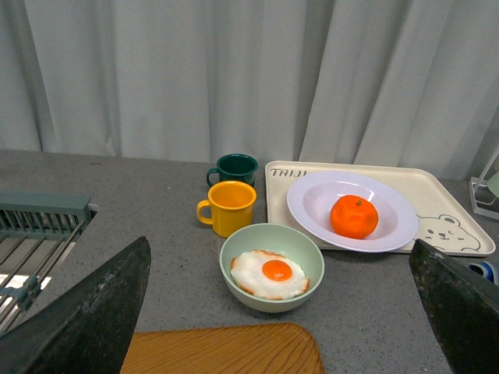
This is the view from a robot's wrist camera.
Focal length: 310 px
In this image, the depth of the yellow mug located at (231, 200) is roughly 20.9 in.
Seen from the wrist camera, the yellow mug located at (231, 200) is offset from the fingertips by 1.6 in left.
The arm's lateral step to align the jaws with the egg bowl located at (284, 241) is 1.7 in right.
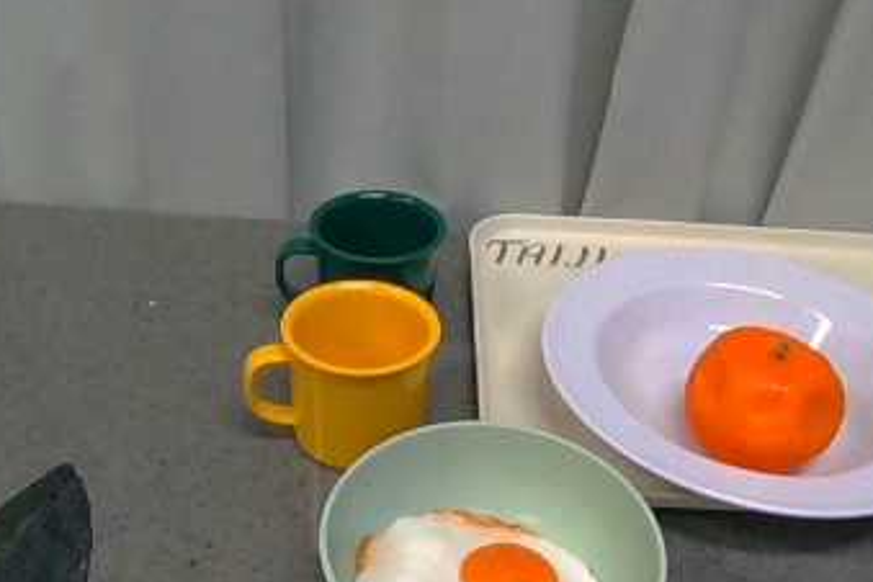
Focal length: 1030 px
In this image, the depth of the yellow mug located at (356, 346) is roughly 20.9 in.
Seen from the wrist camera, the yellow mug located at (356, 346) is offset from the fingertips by 1.6 in left.
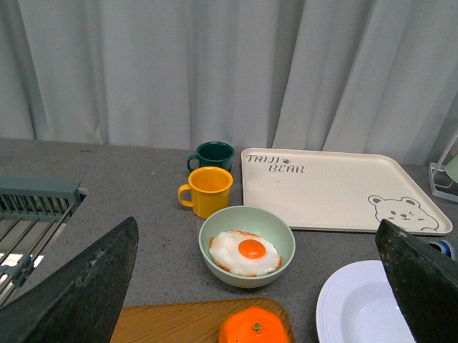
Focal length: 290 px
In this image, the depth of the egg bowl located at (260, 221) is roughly 18.0 in.
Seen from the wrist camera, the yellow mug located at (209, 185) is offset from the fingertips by 1.8 in left.
